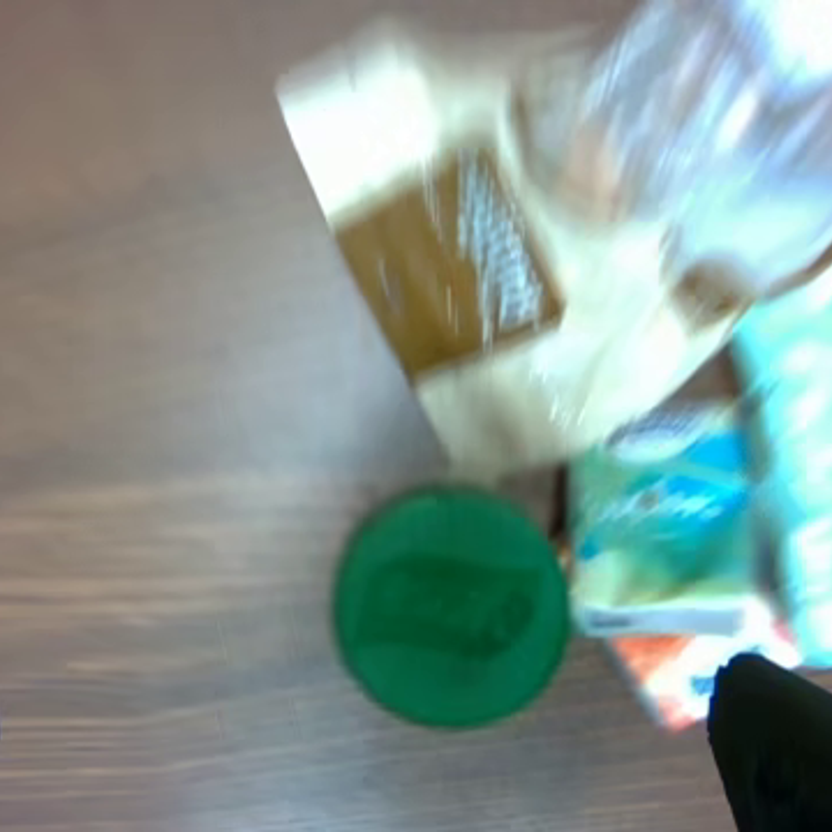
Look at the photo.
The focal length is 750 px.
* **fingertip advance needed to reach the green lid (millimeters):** 93
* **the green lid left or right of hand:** right
